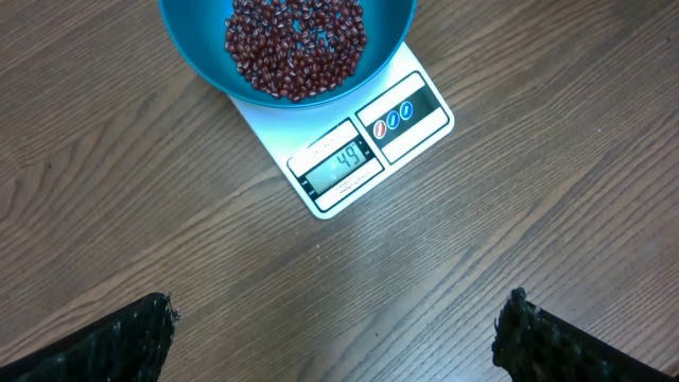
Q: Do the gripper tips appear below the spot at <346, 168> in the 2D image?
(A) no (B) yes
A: B
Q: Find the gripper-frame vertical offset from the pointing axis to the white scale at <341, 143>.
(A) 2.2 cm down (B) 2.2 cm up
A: A
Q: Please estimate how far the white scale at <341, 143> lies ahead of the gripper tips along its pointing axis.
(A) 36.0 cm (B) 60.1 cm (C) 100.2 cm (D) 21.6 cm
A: D
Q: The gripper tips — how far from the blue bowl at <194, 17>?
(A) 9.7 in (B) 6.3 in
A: A
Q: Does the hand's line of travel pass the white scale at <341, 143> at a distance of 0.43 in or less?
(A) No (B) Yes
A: A
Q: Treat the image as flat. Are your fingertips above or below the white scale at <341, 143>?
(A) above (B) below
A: B
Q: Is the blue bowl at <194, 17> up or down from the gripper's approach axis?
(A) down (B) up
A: B
